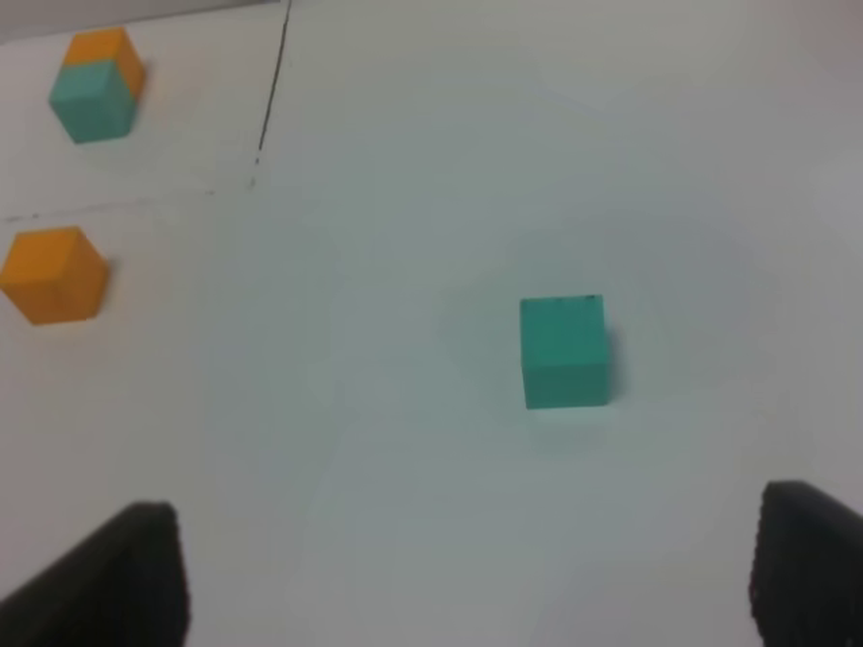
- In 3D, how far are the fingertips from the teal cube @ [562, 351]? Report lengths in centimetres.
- 26.9cm
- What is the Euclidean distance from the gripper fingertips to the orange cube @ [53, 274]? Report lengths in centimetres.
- 40.5cm
